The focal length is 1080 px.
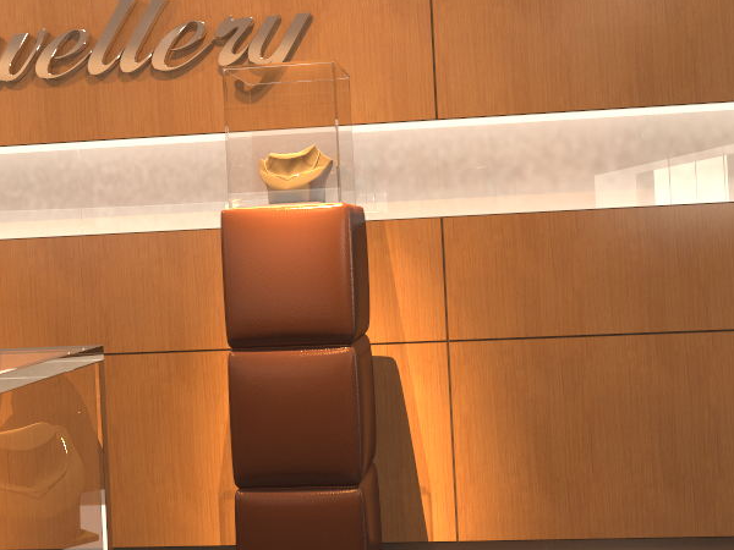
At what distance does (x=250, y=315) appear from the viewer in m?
3.76

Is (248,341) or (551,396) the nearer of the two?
(248,341)

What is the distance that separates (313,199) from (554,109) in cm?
123

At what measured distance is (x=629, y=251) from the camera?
4403 millimetres

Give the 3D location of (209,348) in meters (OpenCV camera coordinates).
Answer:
(-0.67, 0.31, 4.61)

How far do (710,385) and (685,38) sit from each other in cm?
140

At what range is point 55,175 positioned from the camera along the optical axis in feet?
15.3

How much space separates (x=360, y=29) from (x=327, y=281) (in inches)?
51.4

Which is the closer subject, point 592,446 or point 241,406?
point 241,406

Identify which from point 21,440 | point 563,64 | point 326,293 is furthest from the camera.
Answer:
point 563,64

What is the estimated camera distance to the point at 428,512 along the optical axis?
14.9ft

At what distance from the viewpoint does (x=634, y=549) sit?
14.8ft

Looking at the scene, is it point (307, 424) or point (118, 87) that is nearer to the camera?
point (307, 424)

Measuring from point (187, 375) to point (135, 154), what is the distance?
971 mm

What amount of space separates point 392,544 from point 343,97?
1.92 meters

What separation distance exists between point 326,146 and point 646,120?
144 cm

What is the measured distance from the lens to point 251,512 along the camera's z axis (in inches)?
149

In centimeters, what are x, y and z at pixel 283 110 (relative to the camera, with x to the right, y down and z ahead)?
(-29, -57, 376)

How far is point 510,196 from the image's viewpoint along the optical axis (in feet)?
14.6

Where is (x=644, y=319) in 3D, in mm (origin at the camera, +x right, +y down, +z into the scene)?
(1124, 180, 4406)

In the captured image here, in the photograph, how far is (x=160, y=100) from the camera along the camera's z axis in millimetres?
4600

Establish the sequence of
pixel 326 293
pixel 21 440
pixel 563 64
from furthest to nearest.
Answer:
pixel 563 64 > pixel 326 293 > pixel 21 440

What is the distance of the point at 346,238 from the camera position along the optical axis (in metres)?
3.72
